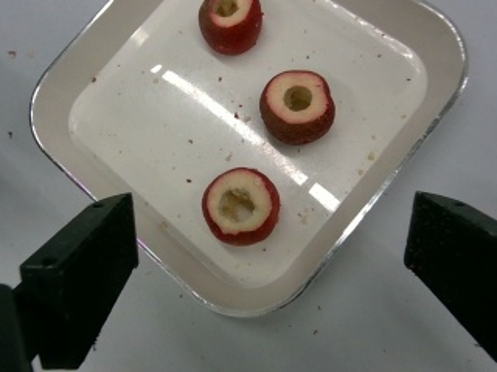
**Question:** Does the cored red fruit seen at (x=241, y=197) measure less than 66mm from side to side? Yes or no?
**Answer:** Yes

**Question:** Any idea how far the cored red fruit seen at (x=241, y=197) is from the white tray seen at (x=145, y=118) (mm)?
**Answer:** Roughly 67mm.

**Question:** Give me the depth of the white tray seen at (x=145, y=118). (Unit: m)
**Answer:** It's 0.162m away.

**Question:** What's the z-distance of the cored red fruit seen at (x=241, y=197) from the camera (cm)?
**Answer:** That's 13.1cm.

